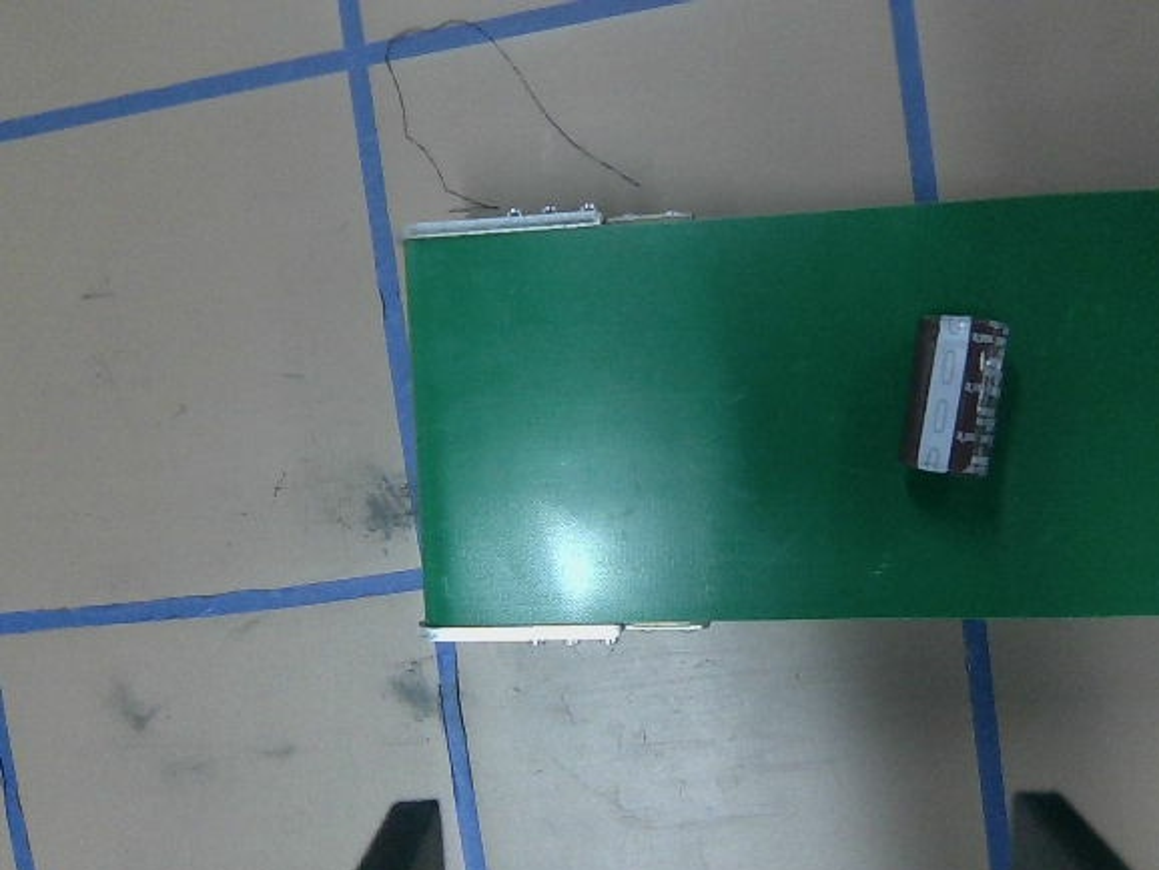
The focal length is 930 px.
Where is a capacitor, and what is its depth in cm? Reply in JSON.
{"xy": [951, 421], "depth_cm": 31.3}
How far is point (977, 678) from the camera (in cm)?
40.7
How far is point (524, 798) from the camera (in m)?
0.438
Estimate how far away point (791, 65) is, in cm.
40.0
